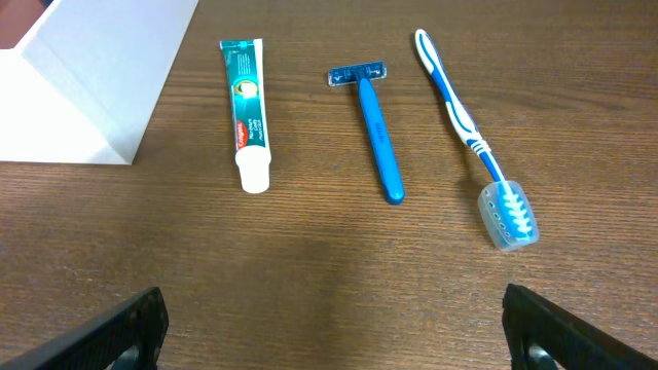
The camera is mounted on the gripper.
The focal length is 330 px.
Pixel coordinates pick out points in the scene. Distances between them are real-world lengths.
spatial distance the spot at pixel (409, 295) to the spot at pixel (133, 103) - 216 millimeters.
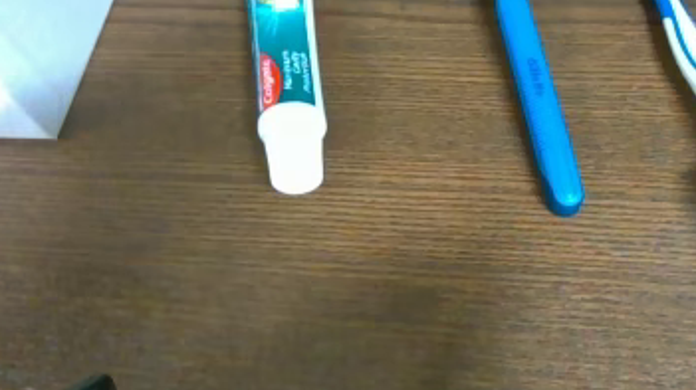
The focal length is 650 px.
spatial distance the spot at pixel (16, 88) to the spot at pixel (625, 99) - 202 millimeters.
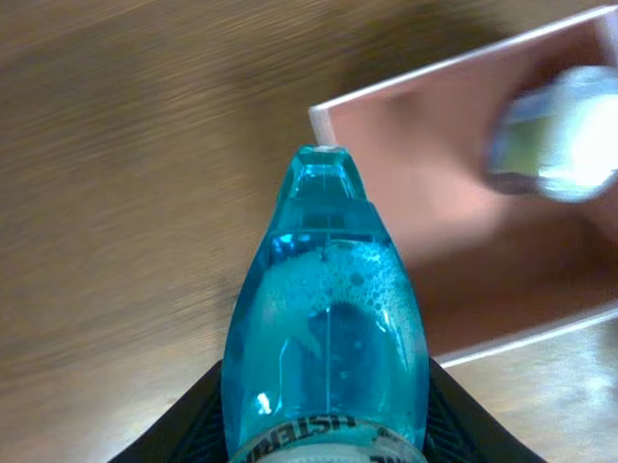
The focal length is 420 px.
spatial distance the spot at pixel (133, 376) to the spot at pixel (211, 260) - 137 millimeters.
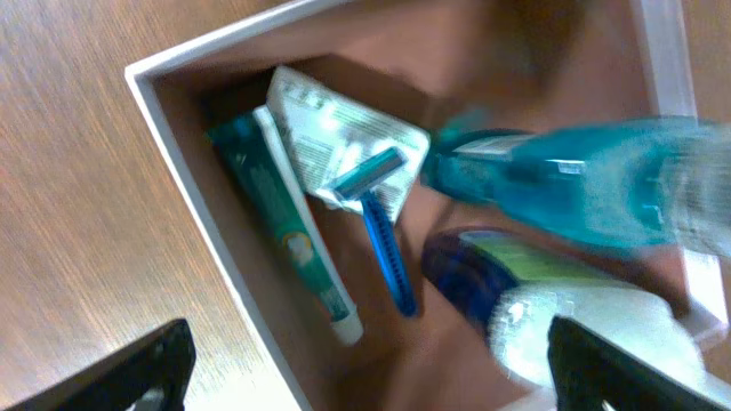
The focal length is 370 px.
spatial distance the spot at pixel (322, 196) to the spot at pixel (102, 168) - 123 millimeters.
